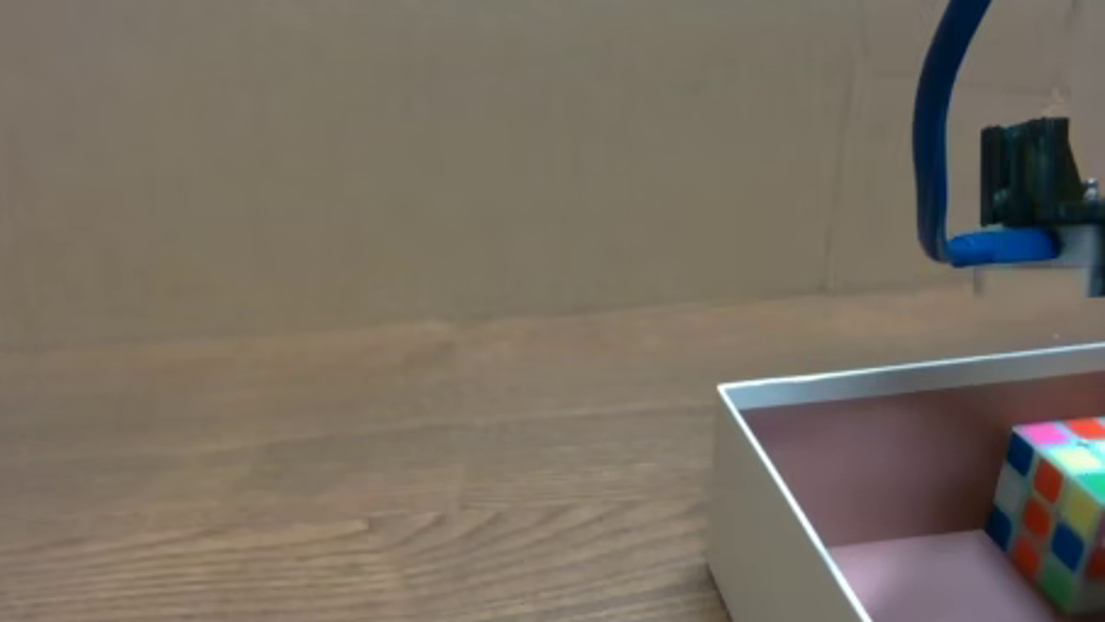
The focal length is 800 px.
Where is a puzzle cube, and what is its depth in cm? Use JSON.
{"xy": [1064, 479], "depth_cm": 30.4}
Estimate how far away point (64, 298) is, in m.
0.58
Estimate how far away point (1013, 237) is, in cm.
23.5
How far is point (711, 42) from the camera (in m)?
0.51
